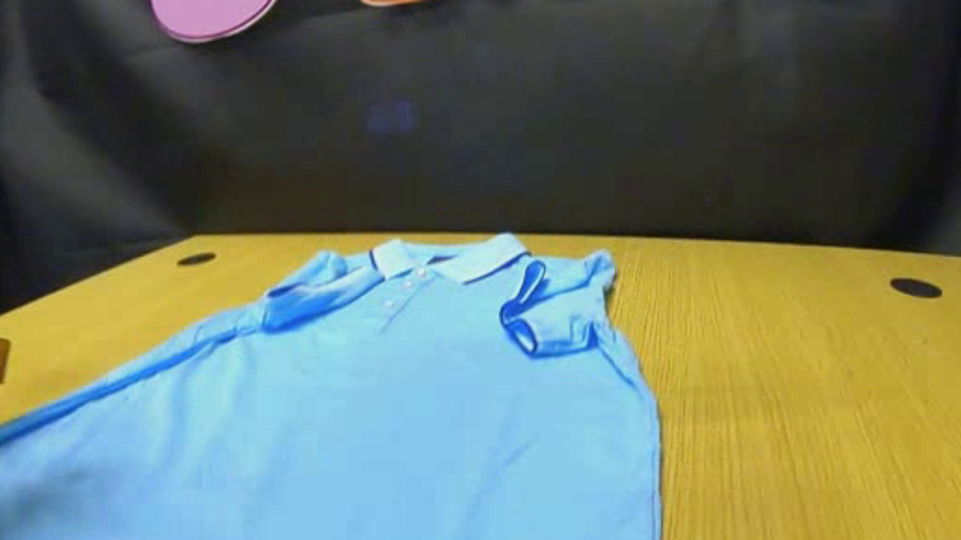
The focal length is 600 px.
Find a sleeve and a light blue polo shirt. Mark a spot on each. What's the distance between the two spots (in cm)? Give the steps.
Sleeve: at (555, 313), depth ≈ 42.6 cm
Light blue polo shirt: at (382, 438), depth ≈ 31.9 cm
Offset in the image plane ≈ 14.0 cm
Depth offset = 42.6 − 31.9 = 10.7 cm
Straight-line distance = √(offset in the image plane² + depth offset²) = √(14.0² + 10.7²) = 17.6 cm
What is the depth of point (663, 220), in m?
0.661
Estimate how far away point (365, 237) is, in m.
0.778
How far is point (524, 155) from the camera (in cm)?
67.8
